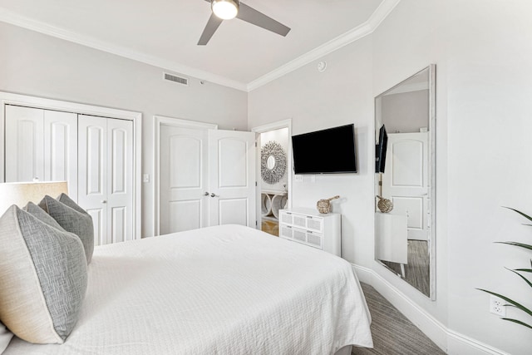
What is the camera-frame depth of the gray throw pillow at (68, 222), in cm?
124.4
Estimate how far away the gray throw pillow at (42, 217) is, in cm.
100.0
